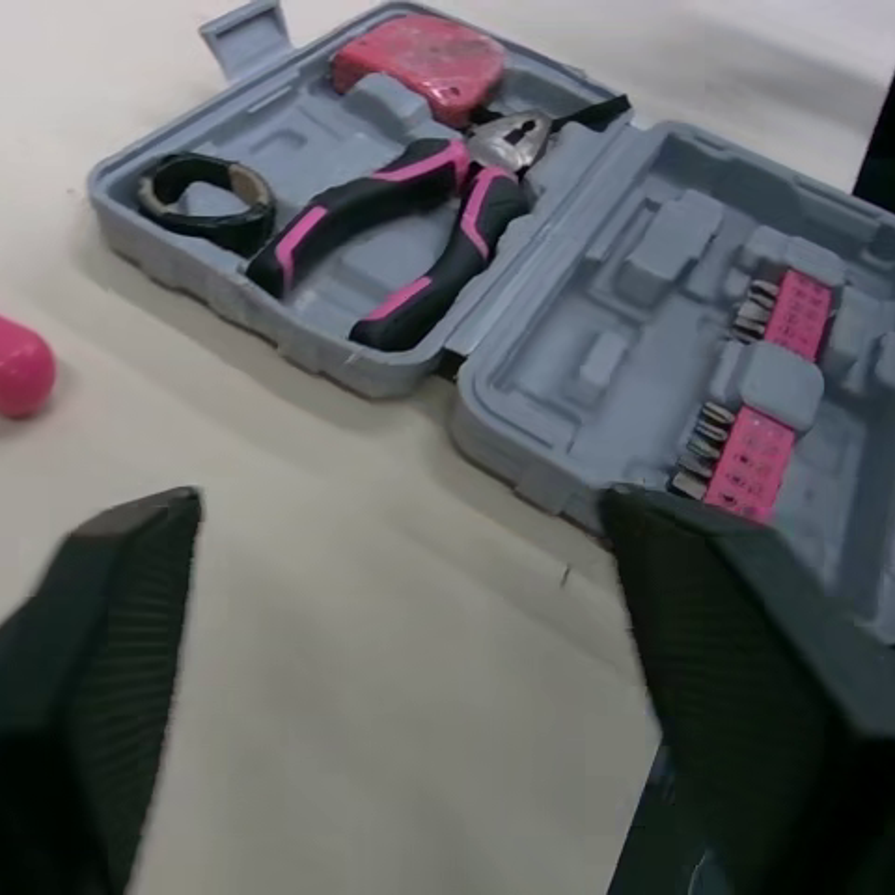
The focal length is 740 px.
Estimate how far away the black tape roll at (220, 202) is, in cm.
22.5
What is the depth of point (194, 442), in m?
0.200
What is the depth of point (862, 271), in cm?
27.7
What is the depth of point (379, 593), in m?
0.181
